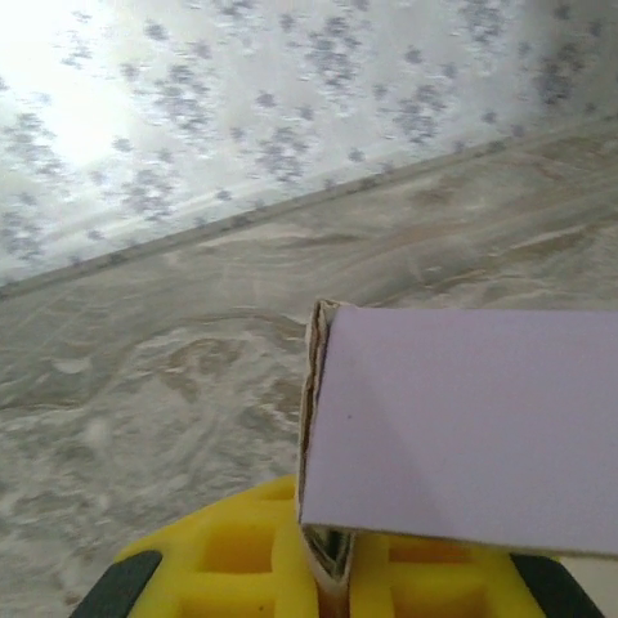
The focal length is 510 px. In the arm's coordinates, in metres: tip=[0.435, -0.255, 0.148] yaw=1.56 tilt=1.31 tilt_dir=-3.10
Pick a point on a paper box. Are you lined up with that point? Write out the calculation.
Paper box: pixel (558, 431)
Going straight down, the gripper lands at: (332, 499)
Error right in the image ≈ 0.032 m
Error up in the image ≈ -0.013 m (measured in the arm's xy plane; from this camera angle, the point appears above the landing spot)
Image right, in the arm's axes = (cos(yaw), sin(yaw)) = (cos(1.56), sin(1.56)) = (0.011, 1.000)
Image up, in the arm's axes = (-sin(yaw), cos(yaw)) = (-1.000, 0.011)
Move = error right × image right + error up × image up = 0.032 × (0.011, 1.000) + (-0.013) × (-1.000, 0.011) = (0.013, 0.032) m
Goal = tip + move = (0.435, -0.255) + (0.013, 0.032) = (0.448, -0.223) m
Length of the move = √(0.013² + 0.032²) = 0.035 m
Lined up (within 0.02 m)? 0.035 ≥ 0.02, so no
